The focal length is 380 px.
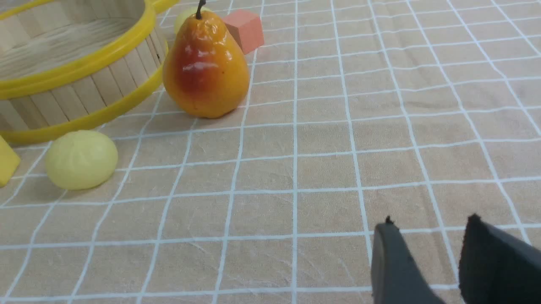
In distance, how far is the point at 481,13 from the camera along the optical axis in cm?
45.8

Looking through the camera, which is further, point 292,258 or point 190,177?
point 190,177

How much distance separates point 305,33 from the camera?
482mm

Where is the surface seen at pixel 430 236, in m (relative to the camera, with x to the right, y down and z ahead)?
(0.100, 0.051, 0.253)

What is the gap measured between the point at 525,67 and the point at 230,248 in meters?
0.327

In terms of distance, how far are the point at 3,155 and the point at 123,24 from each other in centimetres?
23.3

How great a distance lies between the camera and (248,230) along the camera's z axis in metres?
0.274

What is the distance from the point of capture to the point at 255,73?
0.428m

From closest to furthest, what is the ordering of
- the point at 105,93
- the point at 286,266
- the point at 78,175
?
the point at 286,266 < the point at 78,175 < the point at 105,93

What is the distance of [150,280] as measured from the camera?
0.256 m

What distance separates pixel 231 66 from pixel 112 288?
0.202 meters

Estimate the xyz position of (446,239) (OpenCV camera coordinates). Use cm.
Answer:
(10.9, 5.2, 25.0)

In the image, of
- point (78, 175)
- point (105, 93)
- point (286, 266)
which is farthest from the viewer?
point (105, 93)

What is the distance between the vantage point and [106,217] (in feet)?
0.989

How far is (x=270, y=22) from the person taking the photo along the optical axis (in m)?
0.518

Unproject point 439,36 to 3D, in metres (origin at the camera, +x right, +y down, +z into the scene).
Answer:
(0.181, -0.137, 0.432)

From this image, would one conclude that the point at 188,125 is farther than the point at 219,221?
Yes

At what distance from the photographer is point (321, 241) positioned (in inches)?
10.24

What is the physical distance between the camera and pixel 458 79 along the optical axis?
37.1 cm

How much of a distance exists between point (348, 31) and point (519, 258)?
0.423 metres

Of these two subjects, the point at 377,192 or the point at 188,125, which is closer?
the point at 377,192

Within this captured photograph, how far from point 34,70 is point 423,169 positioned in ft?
1.404

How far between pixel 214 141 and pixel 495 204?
230 millimetres
